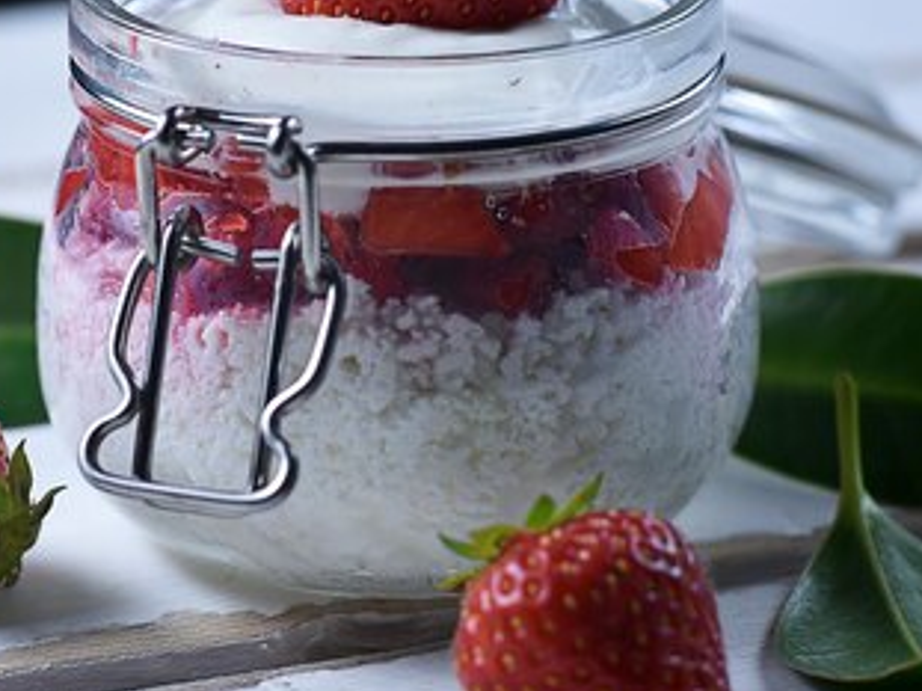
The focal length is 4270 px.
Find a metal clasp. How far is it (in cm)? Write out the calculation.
Position in the image: (161, 306)
Edges: (188, 508), (244, 117)
Apparent size = sqrt((244 - 188)**2 + (508 - 117)**2) = 395 px
Actual size ~ 5.1 cm
Distance from the camera = focal length * actual size / apparent size = 4270 * 5.1 / 395 = 55.1 cm
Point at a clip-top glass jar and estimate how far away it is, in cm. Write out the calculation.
Position in the image: (389, 253)
Edges: (45, 277), (745, 235)
Apparent size = sqrt((745 - 45)**2 + (277 - 235)**2) = 701 px
Actual size ~ 9.1 cm
Distance from the camera = focal length * actual size / apparent size = 4270 * 9.1 / 701 = 55.4 cm
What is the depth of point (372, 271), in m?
0.55
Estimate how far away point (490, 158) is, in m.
0.55
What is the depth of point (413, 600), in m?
0.58
